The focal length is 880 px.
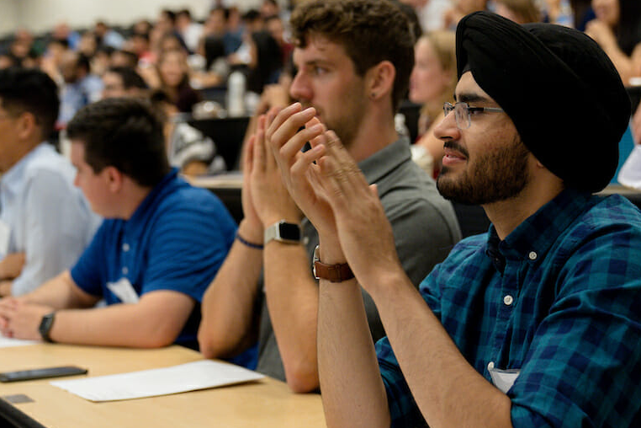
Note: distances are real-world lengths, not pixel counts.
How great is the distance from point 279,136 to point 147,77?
6.51m

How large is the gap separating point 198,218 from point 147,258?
0.58ft

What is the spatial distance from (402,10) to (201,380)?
1.04m

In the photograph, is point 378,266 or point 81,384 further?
point 81,384

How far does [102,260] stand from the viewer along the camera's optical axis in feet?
8.15

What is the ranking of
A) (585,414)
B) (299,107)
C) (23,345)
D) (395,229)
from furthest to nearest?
(23,345), (395,229), (299,107), (585,414)

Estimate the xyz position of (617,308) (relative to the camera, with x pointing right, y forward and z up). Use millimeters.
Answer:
(337, 976, -107)

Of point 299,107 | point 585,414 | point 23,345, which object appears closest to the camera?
point 585,414

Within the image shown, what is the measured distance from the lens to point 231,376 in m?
1.71

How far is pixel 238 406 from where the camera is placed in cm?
151

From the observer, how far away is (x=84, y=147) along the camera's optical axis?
2344 mm

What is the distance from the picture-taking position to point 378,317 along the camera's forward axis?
1.59 m

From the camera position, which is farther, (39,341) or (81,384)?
(39,341)

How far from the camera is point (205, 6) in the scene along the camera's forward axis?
54.3 feet

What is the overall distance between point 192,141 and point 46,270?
7.11ft

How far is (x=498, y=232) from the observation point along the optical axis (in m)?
1.20

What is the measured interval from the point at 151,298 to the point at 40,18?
1835 centimetres

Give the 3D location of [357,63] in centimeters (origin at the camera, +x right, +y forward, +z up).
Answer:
(8, 189, 32)

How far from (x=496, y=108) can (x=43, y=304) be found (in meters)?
1.72

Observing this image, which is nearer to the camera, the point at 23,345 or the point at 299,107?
the point at 299,107

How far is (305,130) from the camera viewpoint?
1.27m

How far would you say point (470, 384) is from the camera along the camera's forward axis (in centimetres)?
99

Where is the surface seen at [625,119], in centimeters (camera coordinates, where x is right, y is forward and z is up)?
(39, 111, 12)
